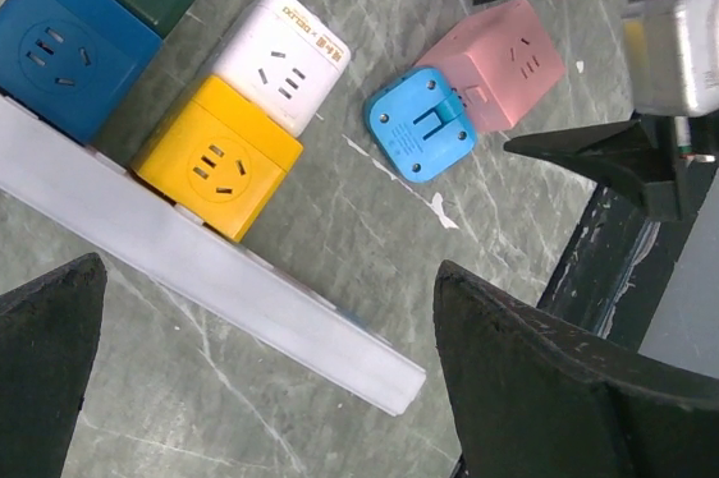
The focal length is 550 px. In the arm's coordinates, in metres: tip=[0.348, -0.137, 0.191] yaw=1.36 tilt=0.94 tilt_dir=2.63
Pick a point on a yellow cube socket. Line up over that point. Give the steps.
Yellow cube socket: pixel (218, 156)
Where the gripper would land: (192, 242)
Offset right in the image ≈ 0.015 m
Offset up in the image ≈ 0.039 m
Image right, in the arm's axes = (cos(yaw), sin(yaw)) = (cos(1.36), sin(1.36)) = (0.209, 0.978)
Image up, in the arm's axes = (-sin(yaw), cos(yaw)) = (-0.978, 0.209)
Move = offset right × image right + offset up × image up = 0.015 × (0.209, 0.978) + 0.039 × (-0.978, 0.209) = (-0.035, 0.023) m
New position = tip + move = (0.348, -0.137) + (-0.035, 0.023) = (0.313, -0.114) m
Distance to move = √((-0.035)² + 0.023²) = 0.042 m
Lined up to begin with (within 0.02 m)? 0.042 ≥ 0.02, so no
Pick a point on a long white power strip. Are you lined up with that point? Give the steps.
Long white power strip: pixel (109, 207)
Where the gripper would land: (192, 242)
Offset right in the image ≈ -0.035 m
Offset up in the image ≈ 0.015 m
Image right, in the arm's axes = (cos(yaw), sin(yaw)) = (cos(1.36), sin(1.36)) = (0.209, 0.978)
Image up, in the arm's axes = (-sin(yaw), cos(yaw)) = (-0.978, 0.209)
Move = offset right × image right + offset up × image up = -0.035 × (0.209, 0.978) + 0.015 × (-0.978, 0.209) = (-0.022, -0.031) m
New position = tip + move = (0.348, -0.137) + (-0.022, -0.031) = (0.326, -0.168) m
Distance to move = √((-0.022)² + (-0.031)²) = 0.038 m
Lined up (within 0.02 m)? 0.038 ≥ 0.02, so no
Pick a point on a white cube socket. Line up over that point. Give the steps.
White cube socket: pixel (282, 59)
Where the gripper would land: (192, 242)
Offset right in the image ≈ 0.048 m
Offset up in the image ≈ 0.089 m
Image right, in the arm's axes = (cos(yaw), sin(yaw)) = (cos(1.36), sin(1.36)) = (0.209, 0.978)
Image up, in the arm's axes = (-sin(yaw), cos(yaw)) = (-0.978, 0.209)
Move = offset right × image right + offset up × image up = 0.048 × (0.209, 0.978) + 0.089 × (-0.978, 0.209) = (-0.077, 0.066) m
New position = tip + move = (0.348, -0.137) + (-0.077, 0.066) = (0.271, -0.071) m
Distance to move = √((-0.077)² + 0.066²) = 0.101 m
Lined up to begin with (within 0.02 m)? 0.101 ≥ 0.02, so no
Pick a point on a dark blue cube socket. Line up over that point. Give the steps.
Dark blue cube socket: pixel (60, 46)
Where the gripper would land: (192, 242)
Offset right in the image ≈ -0.054 m
Offset up in the image ≈ 0.082 m
Image right, in the arm's axes = (cos(yaw), sin(yaw)) = (cos(1.36), sin(1.36)) = (0.209, 0.978)
Image up, in the arm's axes = (-sin(yaw), cos(yaw)) = (-0.978, 0.209)
Move = offset right × image right + offset up × image up = -0.054 × (0.209, 0.978) + 0.082 × (-0.978, 0.209) = (-0.091, -0.036) m
New position = tip + move = (0.348, -0.137) + (-0.091, -0.036) = (0.257, -0.173) m
Distance to move = √((-0.091)² + (-0.036)²) = 0.098 m
Lined up to begin with (within 0.02 m)? 0.098 ≥ 0.02, so no
